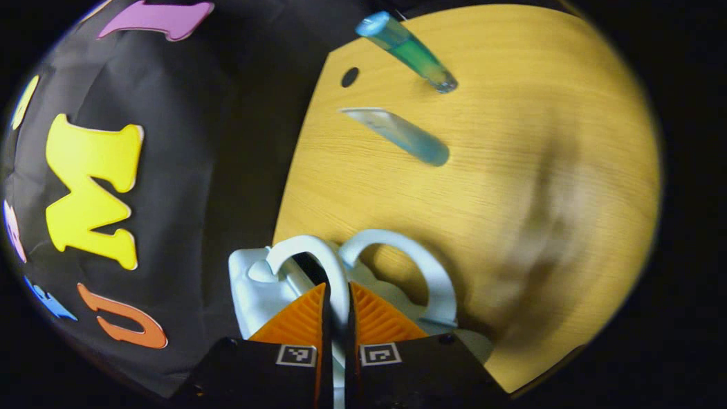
Depth estimate for the black cloth wall at (210, 149), please. Use cm.

34.4

Depth estimate for the wooden table at (521, 149), please. Use cm.

17.9

Depth estimate for the surface at (266, 65), please. Use cm.

35.6

Depth estimate for the surface at (369, 189), please. Use cm.

32.4

Depth estimate for the surface at (491, 122), please. Use cm.

20.4

Depth estimate for the surface at (499, 201), please. Use cm.

19.6

Find the distance between the surface at (485, 287) and the camera. Use cm.

19.1

Depth to the surface at (451, 61), please. Use cm.

23.4

